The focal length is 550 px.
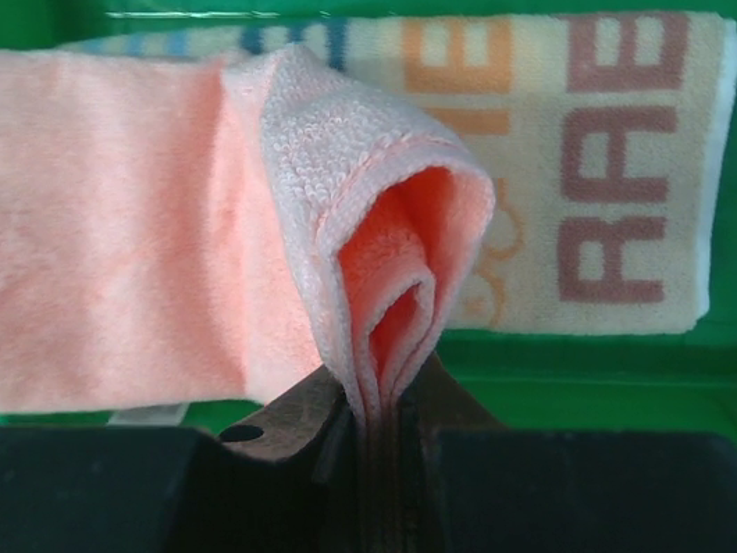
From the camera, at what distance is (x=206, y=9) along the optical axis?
22.4 cm

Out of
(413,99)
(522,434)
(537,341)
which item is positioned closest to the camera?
(522,434)

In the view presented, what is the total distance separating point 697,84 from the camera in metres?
0.189

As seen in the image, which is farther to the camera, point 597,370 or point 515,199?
point 597,370

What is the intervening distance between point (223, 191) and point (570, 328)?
0.479 feet

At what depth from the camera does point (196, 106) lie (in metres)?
0.193

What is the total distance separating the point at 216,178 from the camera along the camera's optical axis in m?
0.196

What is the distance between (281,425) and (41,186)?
0.535 ft

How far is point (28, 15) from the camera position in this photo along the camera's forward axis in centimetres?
22.1

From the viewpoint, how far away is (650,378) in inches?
9.81

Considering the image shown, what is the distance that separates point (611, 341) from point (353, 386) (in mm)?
192

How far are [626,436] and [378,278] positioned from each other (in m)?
0.071

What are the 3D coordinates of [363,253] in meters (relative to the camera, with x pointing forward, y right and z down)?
(0.104, -0.001, -0.004)

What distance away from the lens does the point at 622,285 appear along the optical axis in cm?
21.3

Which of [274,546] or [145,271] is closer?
[274,546]

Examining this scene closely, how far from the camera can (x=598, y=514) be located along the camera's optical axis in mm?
30

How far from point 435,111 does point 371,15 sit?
5.0 cm

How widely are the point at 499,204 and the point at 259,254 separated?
0.308ft

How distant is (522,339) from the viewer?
25.2 cm

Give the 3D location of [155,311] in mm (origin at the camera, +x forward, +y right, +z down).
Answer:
(200, -76, 13)

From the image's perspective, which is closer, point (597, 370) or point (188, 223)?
point (188, 223)

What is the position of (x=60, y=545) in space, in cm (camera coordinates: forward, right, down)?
(3.1, -1.7, 1.5)

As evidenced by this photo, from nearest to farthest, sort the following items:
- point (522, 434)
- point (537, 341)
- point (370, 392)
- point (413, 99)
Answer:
1. point (522, 434)
2. point (370, 392)
3. point (413, 99)
4. point (537, 341)
